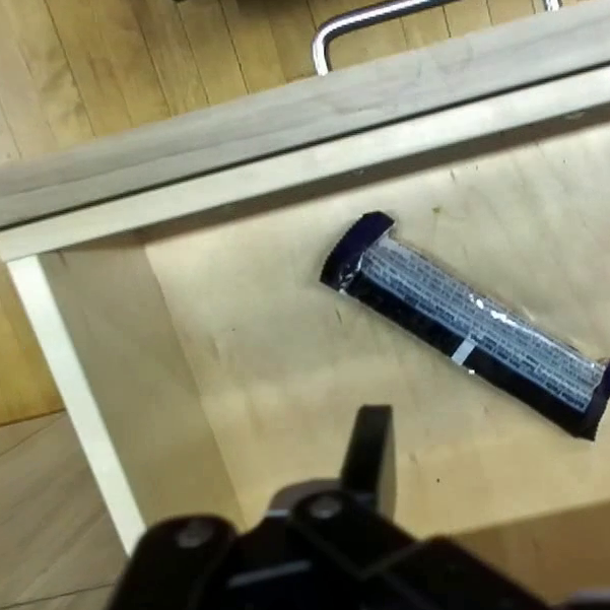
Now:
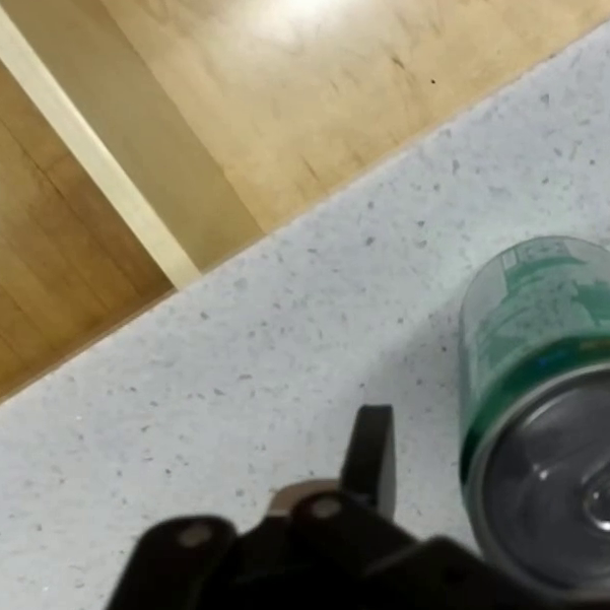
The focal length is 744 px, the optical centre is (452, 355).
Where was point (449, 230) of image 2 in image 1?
out of view
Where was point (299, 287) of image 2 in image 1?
out of view
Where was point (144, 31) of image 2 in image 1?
[188, 379]
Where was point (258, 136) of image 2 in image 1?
[257, 481]
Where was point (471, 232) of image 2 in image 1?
out of view
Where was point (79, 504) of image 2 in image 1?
out of view
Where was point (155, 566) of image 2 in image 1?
on the gripper
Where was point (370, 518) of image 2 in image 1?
on the gripper
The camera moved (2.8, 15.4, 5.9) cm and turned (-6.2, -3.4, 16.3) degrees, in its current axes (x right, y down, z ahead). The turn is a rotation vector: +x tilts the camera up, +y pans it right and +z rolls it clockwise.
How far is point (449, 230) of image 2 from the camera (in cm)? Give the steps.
In image 1: out of view, so can't triangulate
Depth by eye: about 21.9 cm
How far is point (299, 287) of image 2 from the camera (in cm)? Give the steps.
In image 1: out of view, so can't triangulate
Depth by eye: about 22.3 cm
